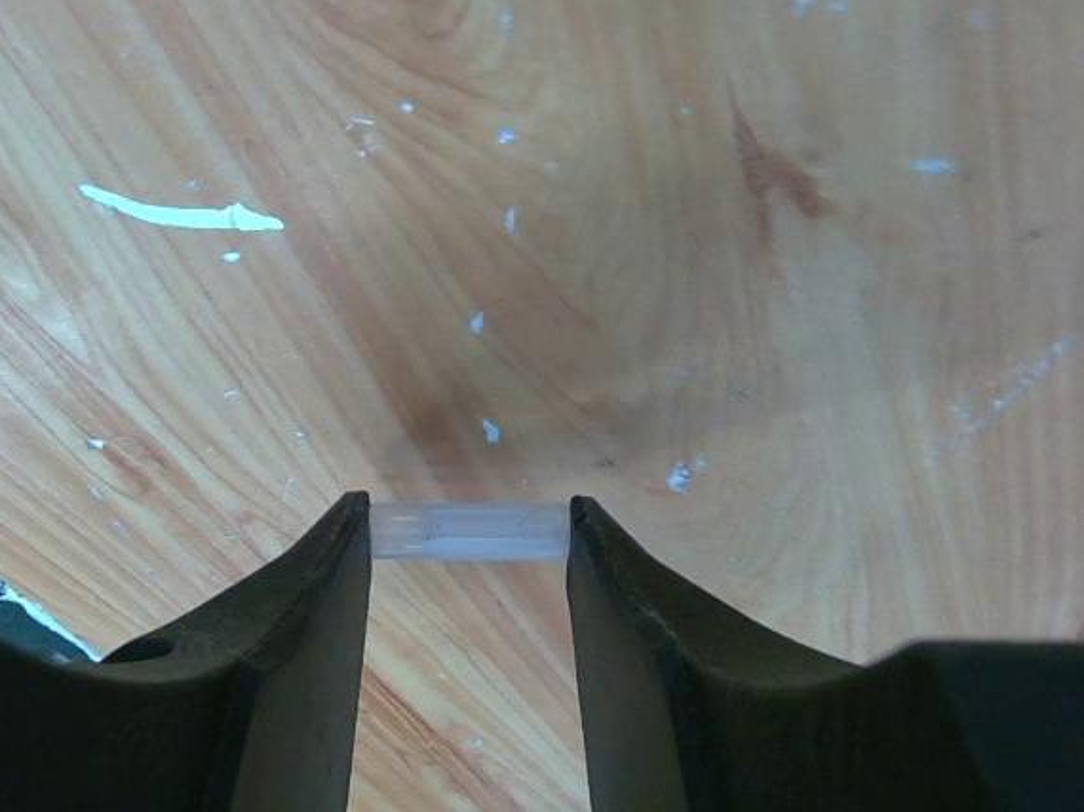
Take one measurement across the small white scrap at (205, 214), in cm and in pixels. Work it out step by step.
Real size: about 3.2 cm
Edge pixels: (98, 202), (283, 224)
Size in pixels = sqrt((283 - 98)^2 + (224 - 202)^2) = 186 px
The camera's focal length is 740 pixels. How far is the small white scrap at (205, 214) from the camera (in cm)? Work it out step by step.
Distance = focal length * real size / size in pixels = 740 * 3.2 / 186 = 12.7 cm
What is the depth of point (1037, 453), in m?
0.154
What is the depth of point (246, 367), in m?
0.146
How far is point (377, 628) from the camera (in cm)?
8.3
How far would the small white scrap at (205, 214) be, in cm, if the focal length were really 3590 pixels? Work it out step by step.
Distance = focal length * real size / size in pixels = 3590 * 3.2 / 186 = 61.8 cm
